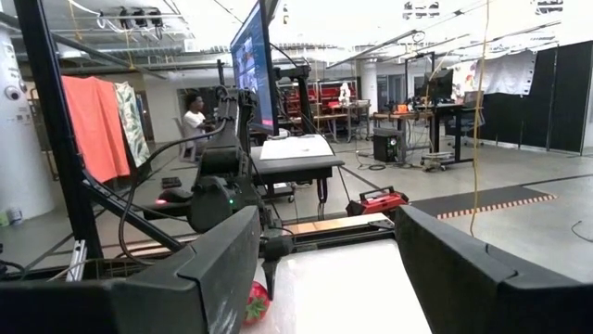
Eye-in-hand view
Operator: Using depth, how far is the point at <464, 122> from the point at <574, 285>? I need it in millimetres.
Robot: 6046 millimetres.
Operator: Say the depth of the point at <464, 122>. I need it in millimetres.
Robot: 5292 millimetres.
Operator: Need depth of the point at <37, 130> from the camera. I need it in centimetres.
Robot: 397.9 centimetres.
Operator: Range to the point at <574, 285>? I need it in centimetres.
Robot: 4.7 centimetres.
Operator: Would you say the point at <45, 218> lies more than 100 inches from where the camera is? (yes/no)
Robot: Yes.
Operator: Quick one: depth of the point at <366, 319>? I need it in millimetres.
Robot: 517 millimetres.
